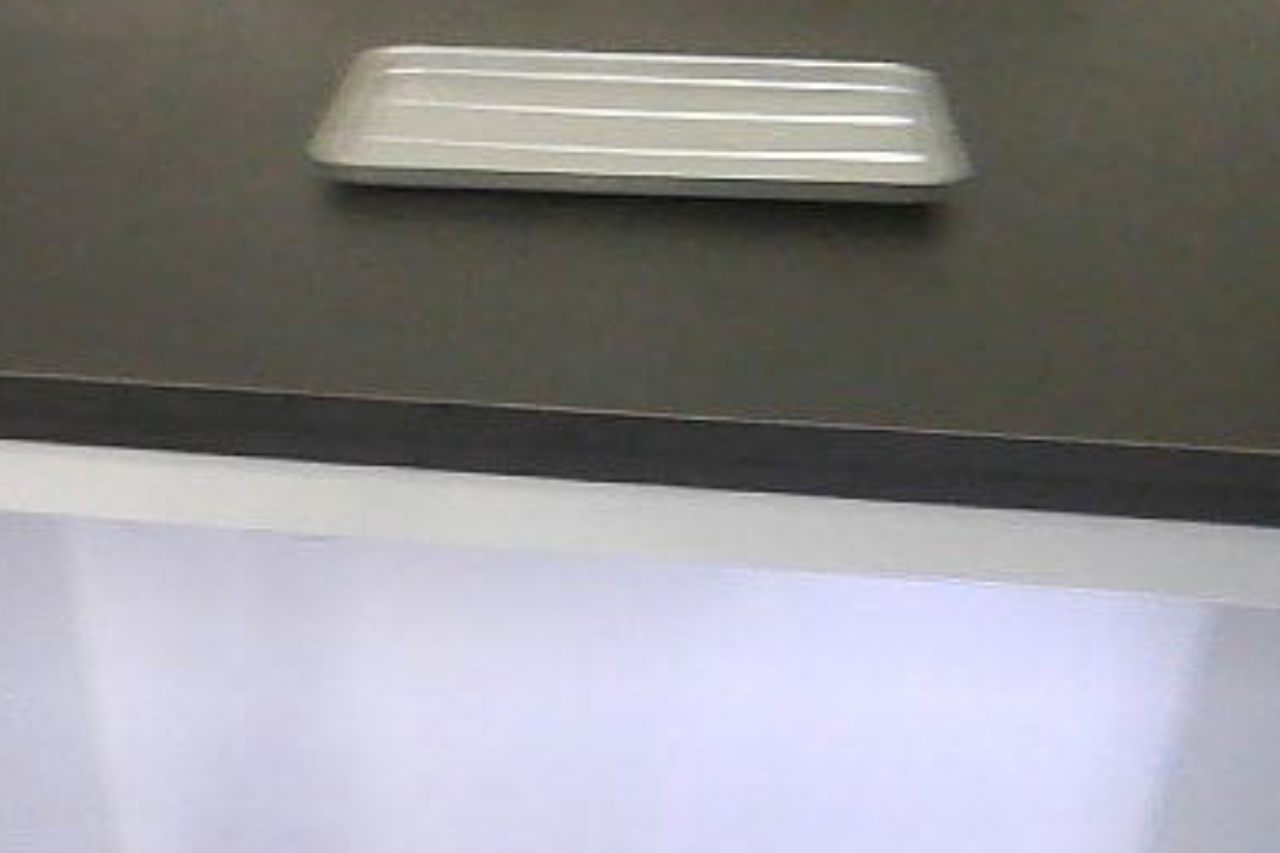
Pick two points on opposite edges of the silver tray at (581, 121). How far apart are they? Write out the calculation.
True span ≈ 25.2 cm
Edges: (330, 113), (954, 133)
Apparent span = √((954 - 330)² + (133 - 113)²) = 624 px
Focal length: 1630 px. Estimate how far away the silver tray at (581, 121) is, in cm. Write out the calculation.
Depth = focal length × true span / apparent span = 1630 × 25.2 / 624 = 65.8 cm
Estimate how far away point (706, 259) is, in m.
0.564
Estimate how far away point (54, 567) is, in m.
0.904
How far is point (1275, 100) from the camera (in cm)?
68.5
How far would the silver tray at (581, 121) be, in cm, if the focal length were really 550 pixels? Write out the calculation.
Depth = focal length × true span / apparent span = 550 × 25.2 / 624 = 22.2 cm
